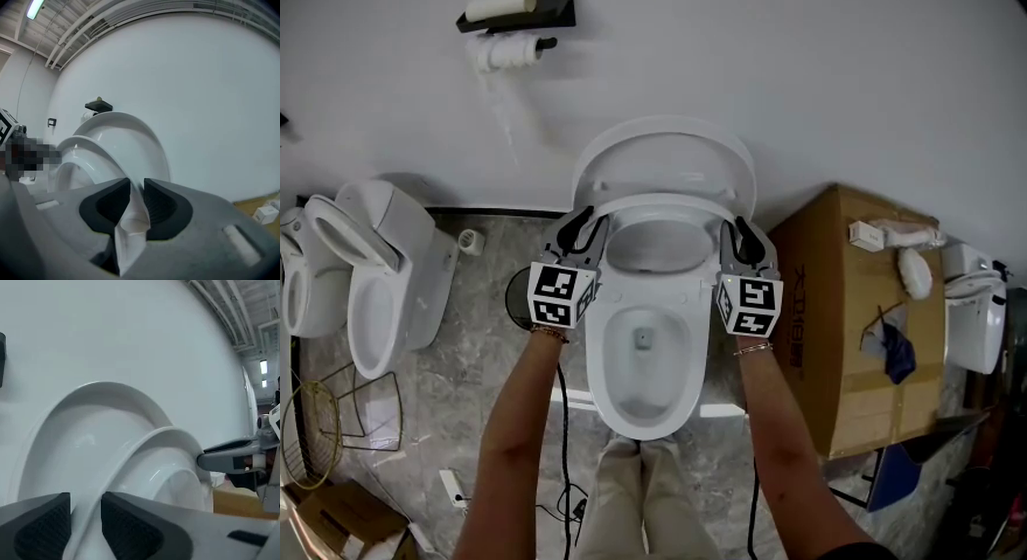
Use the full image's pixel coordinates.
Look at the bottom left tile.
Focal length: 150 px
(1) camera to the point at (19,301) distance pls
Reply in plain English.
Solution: In camera coordinates, the point at (19,301) has a depth of 0.262 m.
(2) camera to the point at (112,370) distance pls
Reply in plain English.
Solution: In camera coordinates, the point at (112,370) has a depth of 0.488 m.
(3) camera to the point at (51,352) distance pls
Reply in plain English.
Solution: In camera coordinates, the point at (51,352) has a depth of 0.333 m.
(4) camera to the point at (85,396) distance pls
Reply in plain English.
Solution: In camera coordinates, the point at (85,396) has a depth of 0.159 m.
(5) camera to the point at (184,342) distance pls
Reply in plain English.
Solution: In camera coordinates, the point at (184,342) has a depth of 0.995 m.
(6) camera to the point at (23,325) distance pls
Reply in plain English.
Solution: In camera coordinates, the point at (23,325) has a depth of 0.274 m.
